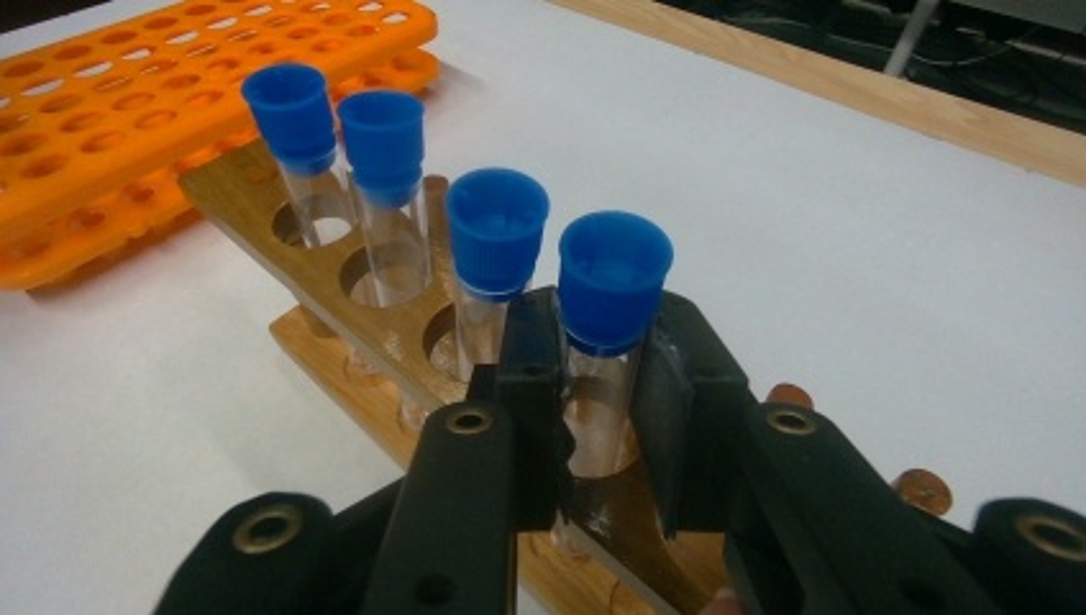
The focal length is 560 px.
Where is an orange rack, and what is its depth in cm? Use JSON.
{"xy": [121, 106], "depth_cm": 25.6}
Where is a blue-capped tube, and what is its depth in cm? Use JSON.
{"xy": [285, 90], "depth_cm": 11.5}
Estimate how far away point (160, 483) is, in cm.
18.9
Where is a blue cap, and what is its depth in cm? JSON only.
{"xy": [615, 252], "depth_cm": 7.1}
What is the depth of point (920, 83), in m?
1.527
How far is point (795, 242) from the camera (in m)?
0.261
